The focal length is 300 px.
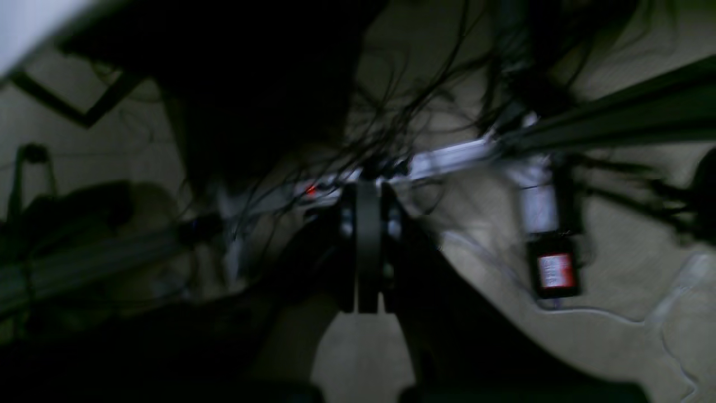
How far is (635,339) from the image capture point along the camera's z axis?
0.369m

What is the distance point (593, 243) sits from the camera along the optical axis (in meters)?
0.365

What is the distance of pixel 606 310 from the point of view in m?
0.373

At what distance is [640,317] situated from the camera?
36.5 centimetres

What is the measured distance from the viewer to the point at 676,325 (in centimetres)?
35.6

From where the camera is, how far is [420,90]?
40.0 centimetres

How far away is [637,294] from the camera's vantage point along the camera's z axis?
362mm

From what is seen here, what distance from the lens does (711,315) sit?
0.345m

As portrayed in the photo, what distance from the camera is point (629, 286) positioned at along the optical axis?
14.29 inches
